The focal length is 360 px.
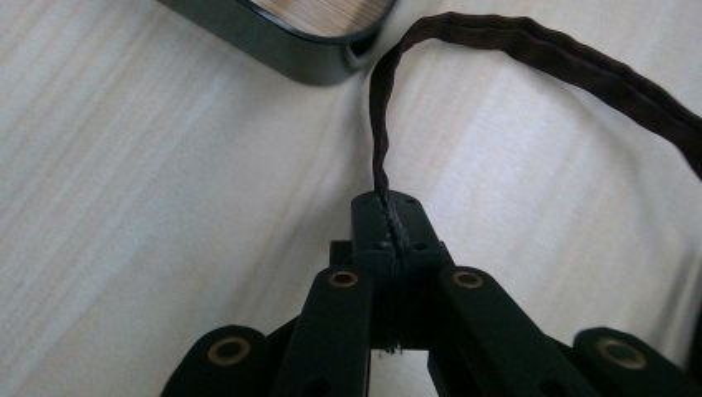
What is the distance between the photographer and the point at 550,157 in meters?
0.126

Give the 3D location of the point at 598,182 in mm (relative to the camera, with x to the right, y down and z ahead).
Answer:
(89, -6, 128)

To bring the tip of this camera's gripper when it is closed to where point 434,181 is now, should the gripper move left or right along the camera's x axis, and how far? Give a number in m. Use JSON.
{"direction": "right", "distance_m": 0.018}

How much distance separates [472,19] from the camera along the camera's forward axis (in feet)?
0.392

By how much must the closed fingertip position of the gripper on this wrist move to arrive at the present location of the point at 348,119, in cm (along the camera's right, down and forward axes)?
(-1.0, -3.3, 0.3)

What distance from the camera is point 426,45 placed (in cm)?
12.2

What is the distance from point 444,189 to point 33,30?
0.439 ft

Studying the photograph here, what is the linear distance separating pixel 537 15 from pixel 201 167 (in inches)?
5.03

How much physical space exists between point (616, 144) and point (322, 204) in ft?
0.358

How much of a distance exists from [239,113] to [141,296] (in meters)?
0.062

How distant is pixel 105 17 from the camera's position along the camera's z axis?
108 mm

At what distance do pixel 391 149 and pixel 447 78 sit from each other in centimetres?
3.2

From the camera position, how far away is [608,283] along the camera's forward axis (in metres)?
0.126

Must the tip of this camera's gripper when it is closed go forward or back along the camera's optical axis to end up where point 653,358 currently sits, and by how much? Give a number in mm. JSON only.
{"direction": "back", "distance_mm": 58}

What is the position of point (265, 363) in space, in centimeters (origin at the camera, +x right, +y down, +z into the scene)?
(-1.3, 2.6, 5.6)

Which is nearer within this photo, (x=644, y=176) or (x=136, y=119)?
(x=136, y=119)

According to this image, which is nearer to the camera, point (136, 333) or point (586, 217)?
point (136, 333)

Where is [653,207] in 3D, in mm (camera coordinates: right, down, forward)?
(110, 3, 130)

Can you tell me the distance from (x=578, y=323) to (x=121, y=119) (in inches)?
6.41

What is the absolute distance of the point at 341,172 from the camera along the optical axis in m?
0.115

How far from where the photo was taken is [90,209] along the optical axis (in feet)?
0.343

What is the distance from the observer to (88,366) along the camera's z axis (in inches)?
4.01

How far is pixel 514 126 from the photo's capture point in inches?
4.91

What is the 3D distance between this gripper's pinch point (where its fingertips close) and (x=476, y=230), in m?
0.033

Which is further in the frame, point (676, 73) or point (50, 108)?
point (676, 73)
